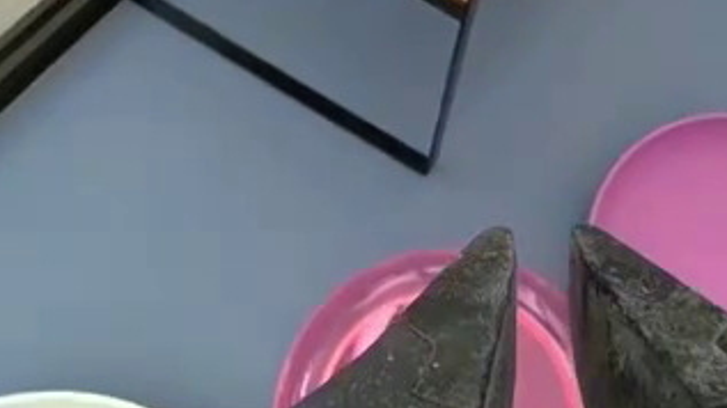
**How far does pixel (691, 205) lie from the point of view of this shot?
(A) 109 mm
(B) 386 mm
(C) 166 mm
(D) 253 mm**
B

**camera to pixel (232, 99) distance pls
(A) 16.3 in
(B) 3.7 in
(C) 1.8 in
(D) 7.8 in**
A

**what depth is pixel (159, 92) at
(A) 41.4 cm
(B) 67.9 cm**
A

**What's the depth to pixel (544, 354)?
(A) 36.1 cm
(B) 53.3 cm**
A

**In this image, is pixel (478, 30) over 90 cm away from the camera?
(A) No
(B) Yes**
A

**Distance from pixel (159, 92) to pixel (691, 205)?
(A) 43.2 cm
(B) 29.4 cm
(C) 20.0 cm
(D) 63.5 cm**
B

